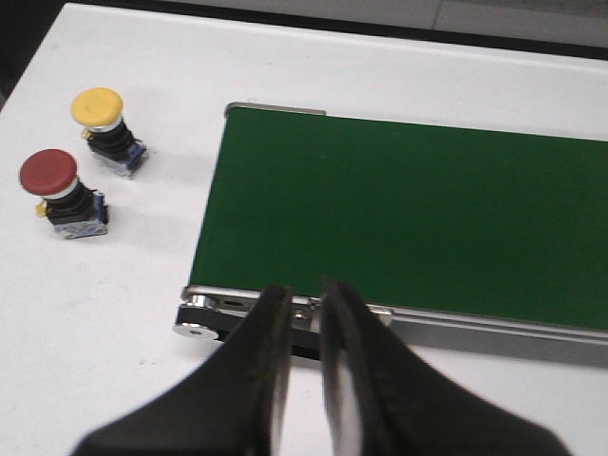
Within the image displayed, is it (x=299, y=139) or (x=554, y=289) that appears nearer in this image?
(x=554, y=289)

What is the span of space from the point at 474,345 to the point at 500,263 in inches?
3.00

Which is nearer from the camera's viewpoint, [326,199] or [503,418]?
[503,418]

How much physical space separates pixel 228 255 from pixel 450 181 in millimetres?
166

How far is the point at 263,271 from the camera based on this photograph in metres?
0.30

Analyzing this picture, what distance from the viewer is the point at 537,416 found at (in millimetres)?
321

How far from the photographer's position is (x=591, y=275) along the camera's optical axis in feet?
0.99

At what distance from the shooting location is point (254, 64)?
488mm

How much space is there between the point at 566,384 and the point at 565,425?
0.091 feet

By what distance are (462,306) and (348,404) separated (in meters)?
0.23

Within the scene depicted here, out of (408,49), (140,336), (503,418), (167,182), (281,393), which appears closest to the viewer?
(503,418)

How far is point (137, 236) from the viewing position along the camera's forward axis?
38.2 cm

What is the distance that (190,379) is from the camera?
0.07 m

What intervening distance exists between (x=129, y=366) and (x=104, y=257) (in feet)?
0.29

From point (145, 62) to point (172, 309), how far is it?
0.887 ft

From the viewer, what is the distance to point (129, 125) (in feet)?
1.45

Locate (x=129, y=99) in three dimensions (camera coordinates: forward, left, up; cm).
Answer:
(45.8, 17.1, 10.5)

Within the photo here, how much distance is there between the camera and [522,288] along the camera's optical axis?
0.30 metres

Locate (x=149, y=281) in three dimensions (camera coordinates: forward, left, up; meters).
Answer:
(0.363, 0.120, -0.058)

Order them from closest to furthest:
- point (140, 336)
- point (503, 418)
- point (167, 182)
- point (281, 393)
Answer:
point (503, 418), point (281, 393), point (140, 336), point (167, 182)

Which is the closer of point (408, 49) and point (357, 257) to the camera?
point (357, 257)

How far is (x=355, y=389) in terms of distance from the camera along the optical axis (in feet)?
0.25

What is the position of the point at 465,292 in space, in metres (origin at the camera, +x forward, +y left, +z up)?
(0.294, -0.101, -0.054)
